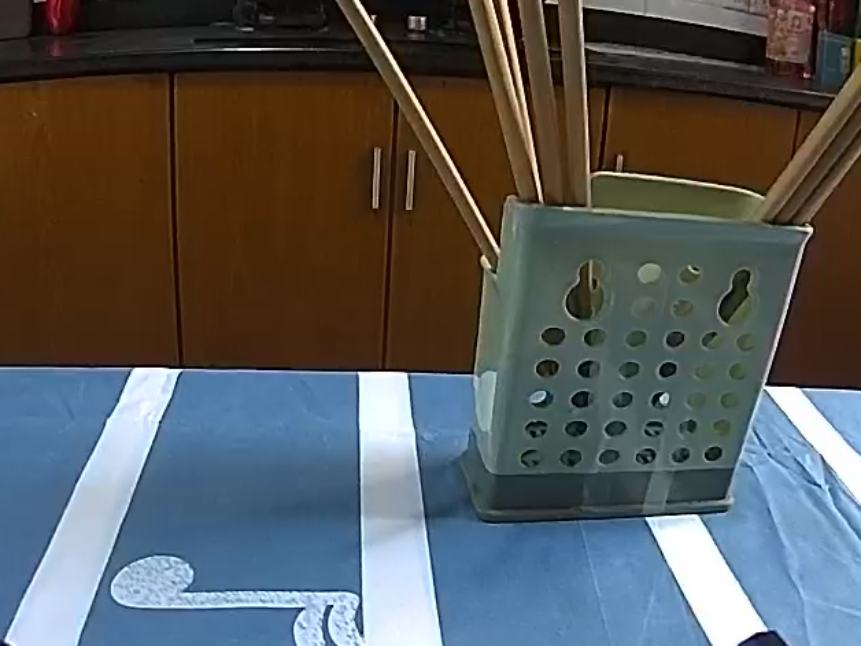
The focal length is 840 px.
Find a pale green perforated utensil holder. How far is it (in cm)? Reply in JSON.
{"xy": [629, 314], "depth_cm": 33.0}
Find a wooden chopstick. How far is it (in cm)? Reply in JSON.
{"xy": [576, 172], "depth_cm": 29.2}
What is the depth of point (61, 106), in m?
1.299
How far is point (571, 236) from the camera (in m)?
0.308
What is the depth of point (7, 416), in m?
0.430
